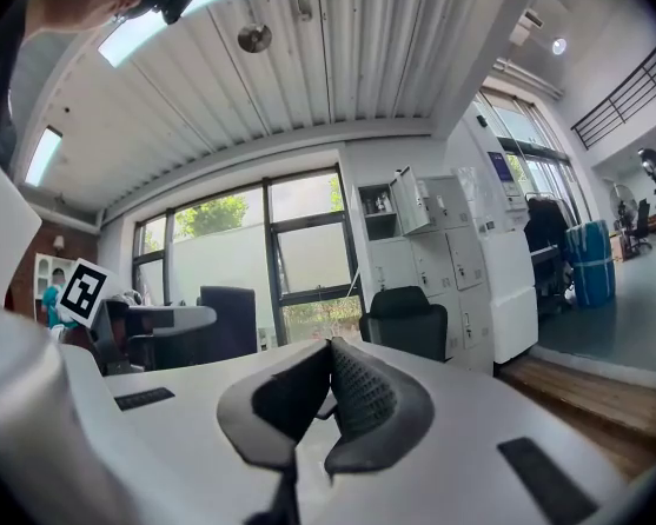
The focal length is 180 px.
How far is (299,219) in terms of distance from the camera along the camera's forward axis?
2054 millimetres

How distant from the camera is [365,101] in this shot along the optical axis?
1.536 m

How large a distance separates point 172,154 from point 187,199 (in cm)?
71.0

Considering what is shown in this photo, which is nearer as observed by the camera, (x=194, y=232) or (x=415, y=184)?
(x=415, y=184)

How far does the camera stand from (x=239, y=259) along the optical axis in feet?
6.890

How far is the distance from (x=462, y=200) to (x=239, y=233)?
2.434 m

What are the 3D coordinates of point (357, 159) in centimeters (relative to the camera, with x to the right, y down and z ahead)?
(33.9, -117.6, 184.7)

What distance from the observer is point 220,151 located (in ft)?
6.040

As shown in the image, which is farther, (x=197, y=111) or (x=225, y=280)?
(x=225, y=280)

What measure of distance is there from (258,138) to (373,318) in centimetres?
230.6

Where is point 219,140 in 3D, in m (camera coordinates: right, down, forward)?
(-1.330, -1.471, 1.712)

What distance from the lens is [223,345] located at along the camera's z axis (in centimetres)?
19.3

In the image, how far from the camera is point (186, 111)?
118.2 cm

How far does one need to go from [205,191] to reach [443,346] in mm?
3091

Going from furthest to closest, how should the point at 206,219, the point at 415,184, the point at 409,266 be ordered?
the point at 206,219 > the point at 409,266 > the point at 415,184

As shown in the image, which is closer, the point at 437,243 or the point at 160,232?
the point at 437,243

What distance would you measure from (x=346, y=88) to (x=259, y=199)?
1.658m

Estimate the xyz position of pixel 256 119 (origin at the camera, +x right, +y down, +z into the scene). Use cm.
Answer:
(-80.0, -157.2, 156.0)

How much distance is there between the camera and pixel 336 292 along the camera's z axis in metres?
1.934

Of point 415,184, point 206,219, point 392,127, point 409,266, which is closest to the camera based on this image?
point 415,184

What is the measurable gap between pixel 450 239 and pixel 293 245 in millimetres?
1618

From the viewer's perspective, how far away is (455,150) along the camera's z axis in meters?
1.786

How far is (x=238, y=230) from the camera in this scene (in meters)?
2.151
